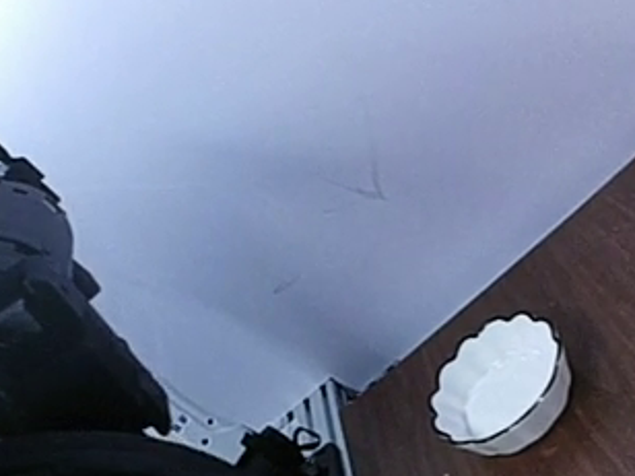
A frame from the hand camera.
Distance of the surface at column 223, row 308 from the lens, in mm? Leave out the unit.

821

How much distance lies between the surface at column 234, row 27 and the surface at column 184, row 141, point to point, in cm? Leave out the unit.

13

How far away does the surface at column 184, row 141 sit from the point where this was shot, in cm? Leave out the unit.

74

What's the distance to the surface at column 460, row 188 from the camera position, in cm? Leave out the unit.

79

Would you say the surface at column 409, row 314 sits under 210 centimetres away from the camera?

Yes.

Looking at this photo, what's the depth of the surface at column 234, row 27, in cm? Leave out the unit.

70

